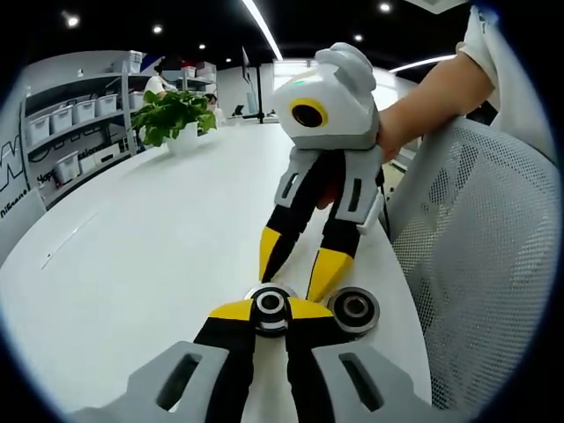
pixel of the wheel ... 269,302
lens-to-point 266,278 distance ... 0.156 m.
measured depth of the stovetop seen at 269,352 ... No stovetop in this image.
